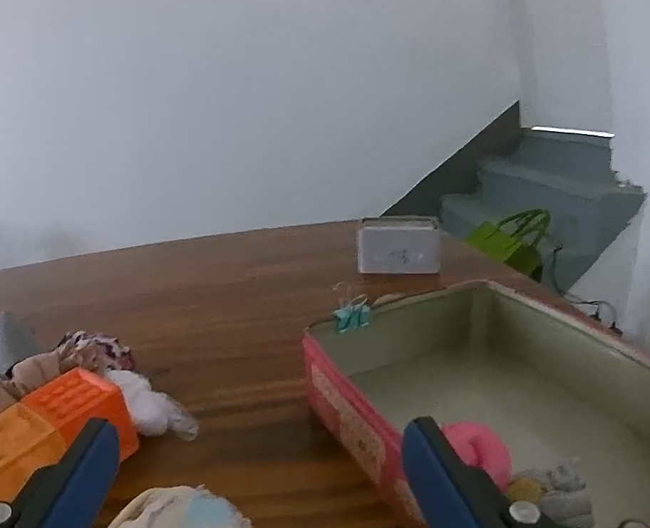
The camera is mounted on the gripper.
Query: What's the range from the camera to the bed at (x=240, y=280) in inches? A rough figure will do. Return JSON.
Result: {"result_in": null}
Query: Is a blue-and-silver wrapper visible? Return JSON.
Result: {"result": false}
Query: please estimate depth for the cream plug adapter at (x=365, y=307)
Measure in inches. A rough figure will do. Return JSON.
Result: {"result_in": null}
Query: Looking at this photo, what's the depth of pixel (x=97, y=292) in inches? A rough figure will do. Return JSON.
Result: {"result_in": 22}
